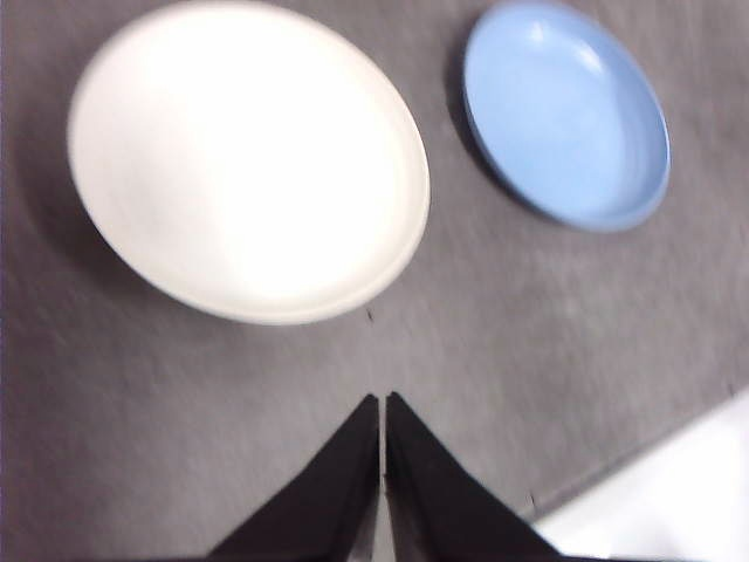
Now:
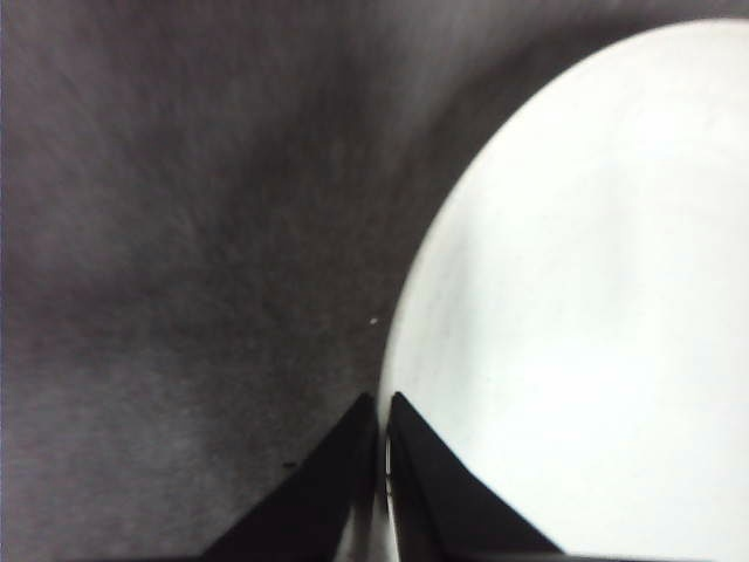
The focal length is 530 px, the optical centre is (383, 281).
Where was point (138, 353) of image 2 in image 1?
out of view
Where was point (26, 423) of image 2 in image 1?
out of view
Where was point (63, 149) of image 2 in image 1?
out of view
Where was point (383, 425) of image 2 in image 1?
on the gripper
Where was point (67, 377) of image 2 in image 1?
out of view
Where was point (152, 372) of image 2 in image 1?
out of view
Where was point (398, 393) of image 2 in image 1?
on the gripper
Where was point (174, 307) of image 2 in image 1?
out of view
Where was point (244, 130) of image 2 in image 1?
out of view
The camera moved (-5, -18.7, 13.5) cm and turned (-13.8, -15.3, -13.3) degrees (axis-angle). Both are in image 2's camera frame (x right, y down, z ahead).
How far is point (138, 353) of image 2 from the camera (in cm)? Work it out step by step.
Same point in image 1: out of view, so can't triangulate
Estimated depth ≈ 14.7 cm
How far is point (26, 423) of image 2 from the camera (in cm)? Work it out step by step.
Same point in image 1: out of view, so can't triangulate
Estimated depth ≈ 14.3 cm
